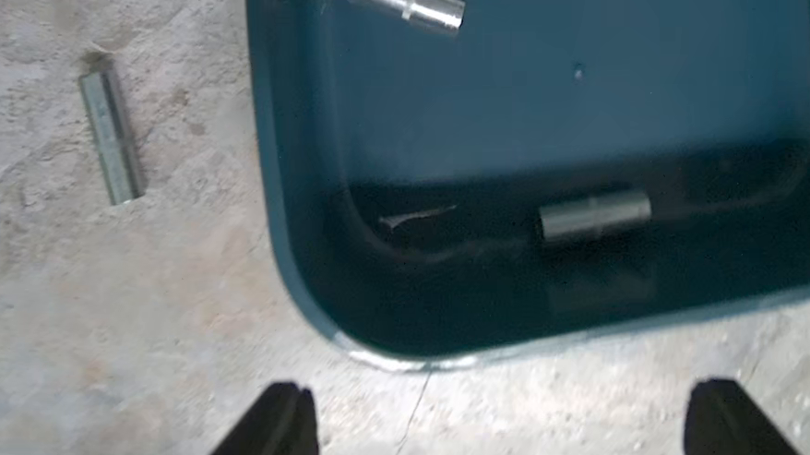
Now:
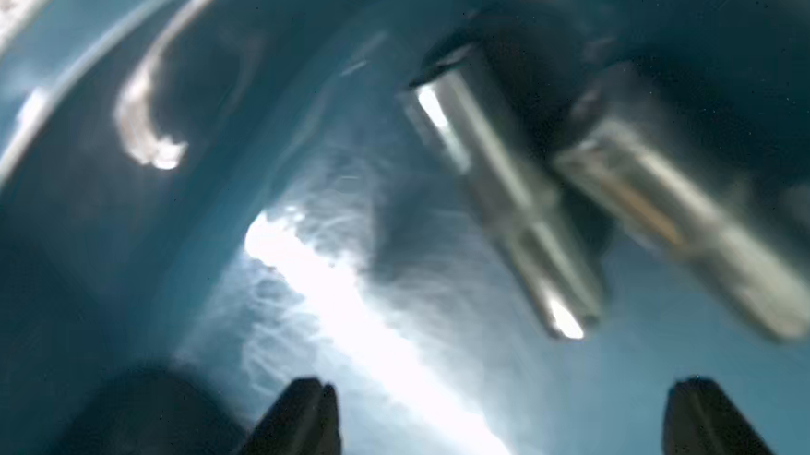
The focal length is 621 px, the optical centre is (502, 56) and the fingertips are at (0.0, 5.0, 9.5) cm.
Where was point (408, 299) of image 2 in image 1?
[399, 77]
